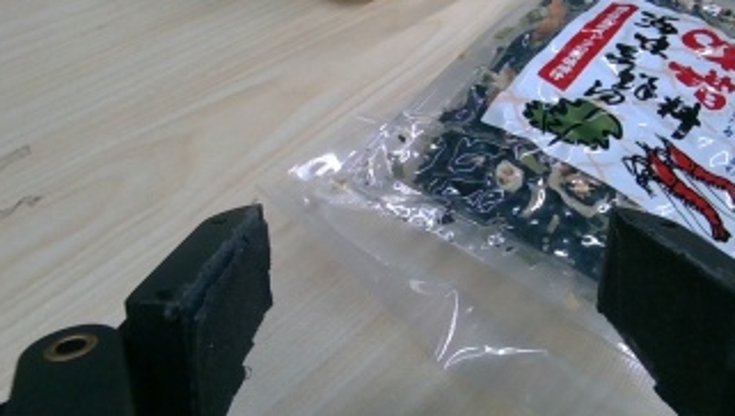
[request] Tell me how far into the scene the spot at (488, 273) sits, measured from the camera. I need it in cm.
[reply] 17.2 centimeters
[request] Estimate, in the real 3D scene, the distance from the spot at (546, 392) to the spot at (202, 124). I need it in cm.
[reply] 16.6 centimeters
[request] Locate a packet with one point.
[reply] (642, 124)
